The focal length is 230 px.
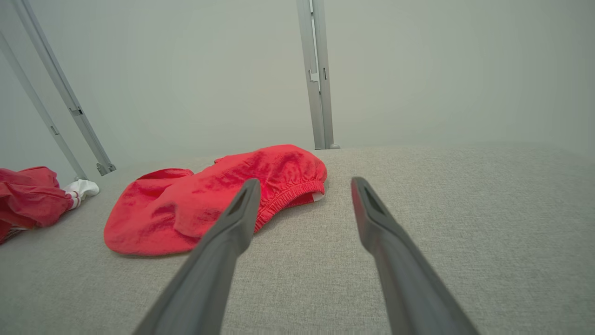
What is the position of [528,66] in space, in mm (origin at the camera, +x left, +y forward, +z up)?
(-642, 609, 281)

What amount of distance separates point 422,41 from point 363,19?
0.580 ft

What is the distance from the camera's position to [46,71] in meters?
0.84

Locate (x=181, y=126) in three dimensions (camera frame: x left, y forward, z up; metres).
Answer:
(0.463, 0.914, 0.163)

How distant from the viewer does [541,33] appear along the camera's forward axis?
0.57m

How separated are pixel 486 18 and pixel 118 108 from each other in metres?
1.30

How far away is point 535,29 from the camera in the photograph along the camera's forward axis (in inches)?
22.38

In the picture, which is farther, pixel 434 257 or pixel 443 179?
pixel 443 179

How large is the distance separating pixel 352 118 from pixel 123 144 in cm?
99.8

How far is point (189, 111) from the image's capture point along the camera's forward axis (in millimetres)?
875

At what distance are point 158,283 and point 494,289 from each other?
13.19 inches

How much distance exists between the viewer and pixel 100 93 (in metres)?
0.91

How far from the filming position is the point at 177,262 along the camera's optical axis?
27.3 cm

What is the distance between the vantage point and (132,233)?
0.29 meters

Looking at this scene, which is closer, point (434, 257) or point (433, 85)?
point (434, 257)

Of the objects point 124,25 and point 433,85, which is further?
point 124,25

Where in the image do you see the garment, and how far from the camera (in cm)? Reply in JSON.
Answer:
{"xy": [209, 199], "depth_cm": 27.9}

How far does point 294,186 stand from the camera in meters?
0.31
